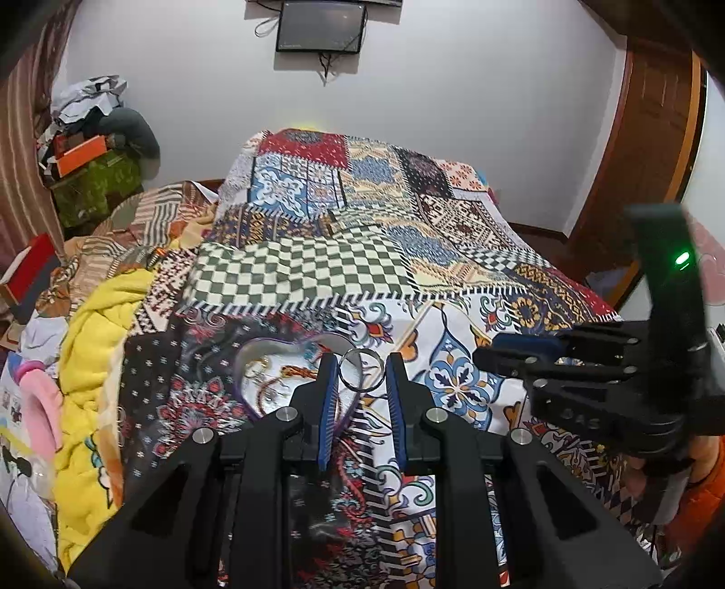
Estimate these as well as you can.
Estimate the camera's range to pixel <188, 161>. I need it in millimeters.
Approximately 1213 mm
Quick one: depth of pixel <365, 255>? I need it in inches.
Approximately 12.8 in
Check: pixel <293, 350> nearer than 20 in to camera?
Yes
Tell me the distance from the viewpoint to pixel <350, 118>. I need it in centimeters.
Approximately 124.3 cm
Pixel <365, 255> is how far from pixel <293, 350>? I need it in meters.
Approximately 0.153 m
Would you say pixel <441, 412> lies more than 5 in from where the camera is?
No
